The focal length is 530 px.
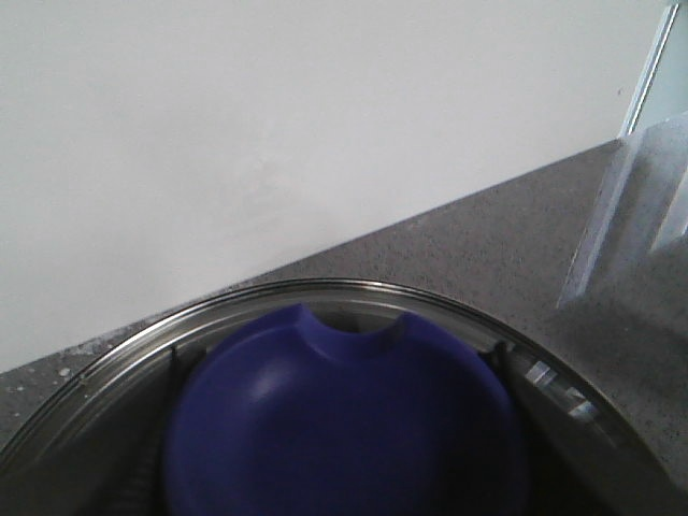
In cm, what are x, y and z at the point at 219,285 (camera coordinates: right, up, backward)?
(-9.7, -3.8, -41.3)

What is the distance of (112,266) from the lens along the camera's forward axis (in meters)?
0.35

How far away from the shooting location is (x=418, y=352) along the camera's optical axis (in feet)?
0.29

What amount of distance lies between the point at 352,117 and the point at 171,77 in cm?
14.1

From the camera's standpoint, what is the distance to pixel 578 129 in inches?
24.06

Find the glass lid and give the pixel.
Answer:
(355, 297)

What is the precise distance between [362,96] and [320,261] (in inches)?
5.65

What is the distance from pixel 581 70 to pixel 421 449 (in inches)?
21.63

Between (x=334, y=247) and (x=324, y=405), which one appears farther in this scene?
(x=334, y=247)

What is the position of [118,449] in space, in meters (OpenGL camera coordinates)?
(-0.028, -0.027, -0.067)

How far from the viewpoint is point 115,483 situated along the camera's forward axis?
0.06m

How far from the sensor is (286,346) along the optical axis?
0.09 meters

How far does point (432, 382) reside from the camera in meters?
0.09

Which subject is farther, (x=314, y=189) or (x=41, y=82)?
(x=314, y=189)

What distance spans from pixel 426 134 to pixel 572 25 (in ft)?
0.59

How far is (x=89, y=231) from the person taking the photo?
33.1 centimetres

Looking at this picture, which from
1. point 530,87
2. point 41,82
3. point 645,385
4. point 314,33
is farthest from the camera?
point 530,87

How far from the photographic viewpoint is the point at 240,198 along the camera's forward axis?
38.3cm
